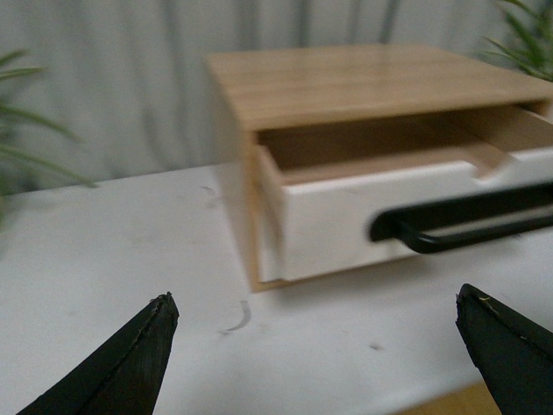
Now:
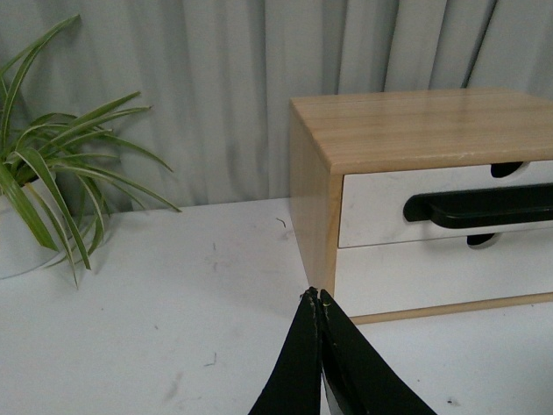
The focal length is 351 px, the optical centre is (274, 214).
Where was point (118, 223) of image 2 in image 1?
[23, 204]
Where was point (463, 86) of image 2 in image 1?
[381, 42]
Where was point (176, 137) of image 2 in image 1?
[80, 102]
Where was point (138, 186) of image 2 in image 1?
[40, 161]
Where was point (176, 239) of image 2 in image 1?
[92, 216]
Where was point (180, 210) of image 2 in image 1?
[95, 185]
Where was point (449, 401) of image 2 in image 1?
[373, 346]
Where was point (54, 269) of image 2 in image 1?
out of view
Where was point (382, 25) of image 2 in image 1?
out of view
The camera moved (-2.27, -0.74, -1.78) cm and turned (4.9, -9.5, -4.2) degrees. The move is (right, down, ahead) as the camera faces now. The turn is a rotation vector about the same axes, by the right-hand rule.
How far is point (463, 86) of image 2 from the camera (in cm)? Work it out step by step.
Same point in image 1: (381, 42)
Lens distortion: small
Corrected for the turn = (381, 42) rotated by (-4.9, 9.5, 4.2) degrees = (455, 78)
Parallax in x = 455 − 463 = -8 px, too small to triangulate
Depth ≈ 57.8 cm
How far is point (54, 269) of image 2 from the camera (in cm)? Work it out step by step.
Same point in image 1: out of view, so can't triangulate
Depth ≈ 50.5 cm
